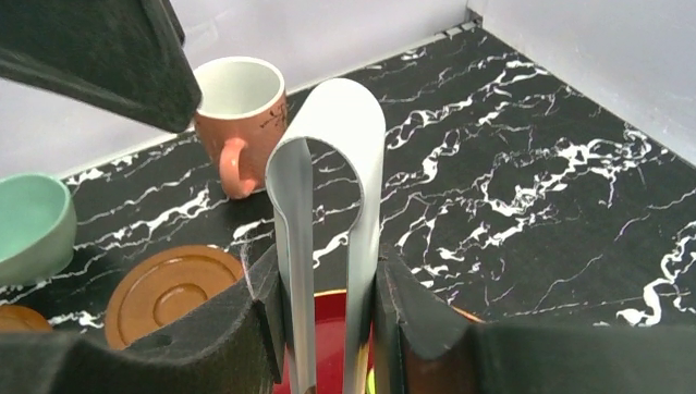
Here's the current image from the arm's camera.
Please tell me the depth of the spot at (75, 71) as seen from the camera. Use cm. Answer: The estimated depth of the spot at (75, 71) from the camera is 10.3 centimeters.
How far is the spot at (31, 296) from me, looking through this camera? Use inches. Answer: In this image, the depth of the spot at (31, 296) is roughly 14.8 inches.
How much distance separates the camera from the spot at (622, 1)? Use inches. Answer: The z-distance from the camera to the spot at (622, 1) is 19.8 inches.
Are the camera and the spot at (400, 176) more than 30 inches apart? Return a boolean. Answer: False
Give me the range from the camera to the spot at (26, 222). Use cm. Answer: Relative to the camera, the spot at (26, 222) sits at a depth of 39.1 centimeters.
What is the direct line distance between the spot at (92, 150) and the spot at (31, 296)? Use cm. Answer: As the crow flies, the spot at (92, 150) to the spot at (31, 296) is 19.3 centimeters.
